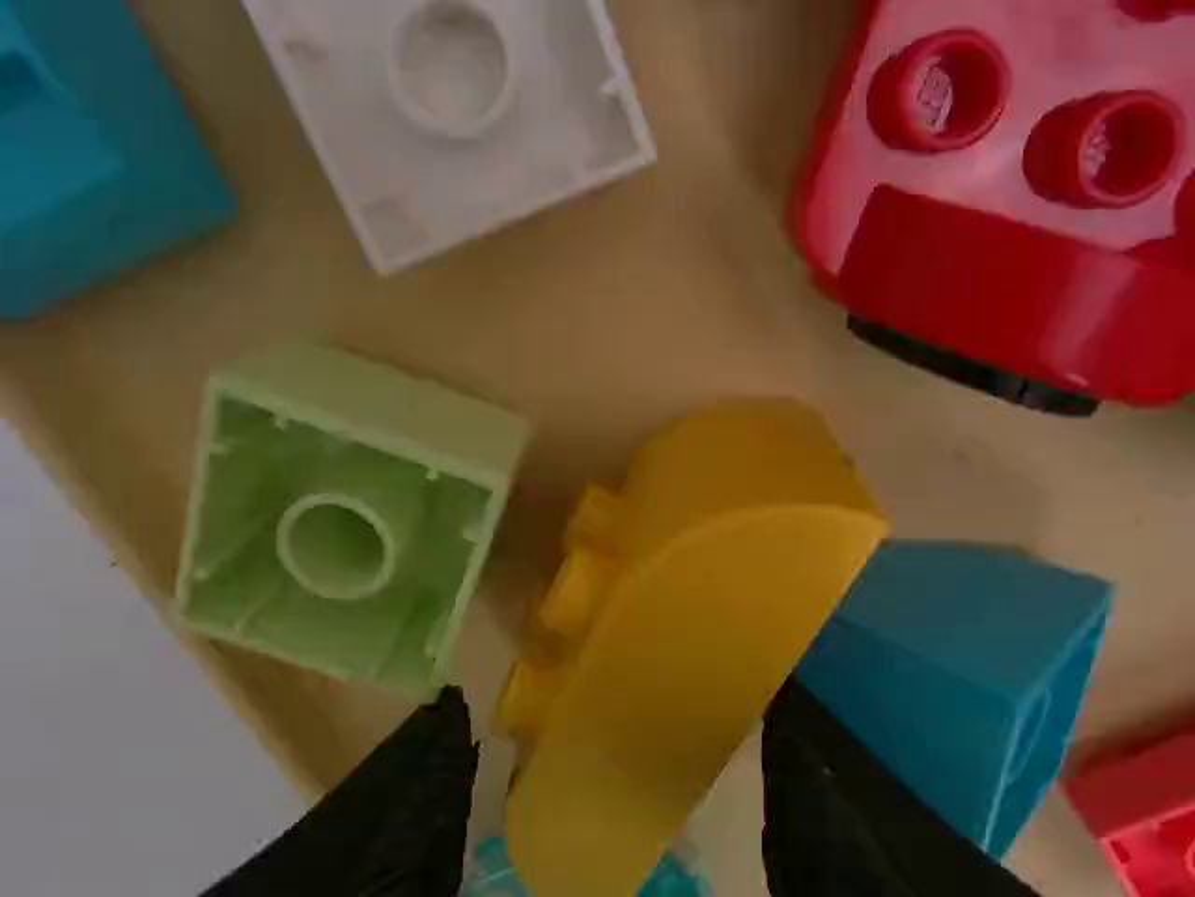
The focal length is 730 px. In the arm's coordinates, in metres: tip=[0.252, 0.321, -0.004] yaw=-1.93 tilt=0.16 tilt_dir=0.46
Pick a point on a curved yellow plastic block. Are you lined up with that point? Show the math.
Curved yellow plastic block: at (691, 694)
Where the gripper would land: (617, 720)
Error right in the image ≈ 0.009 m
Error up in the image ≈ 0.015 m
Image right, in the arm's axes = (cos(yaw), sin(yaw)) = (cos(-1.93), sin(-1.93)) = (-0.352, -0.936)
Image up, in the arm's axes = (-sin(yaw), cos(yaw)) = (0.936, -0.352)
Move = error right * image right + error up * image up = 0.009 * (-0.352, -0.936) + 0.015 * (0.936, -0.352) = (0.011, -0.014) m
New position = tip + move = (0.252, 0.321) + (0.011, -0.014) = (0.263, 0.307) m
Length of the move = sqrt(0.011^2 + (-0.014)^2) = 0.018 m
Lined up (within 0.02 m)? 0.018 < 0.02, so yes
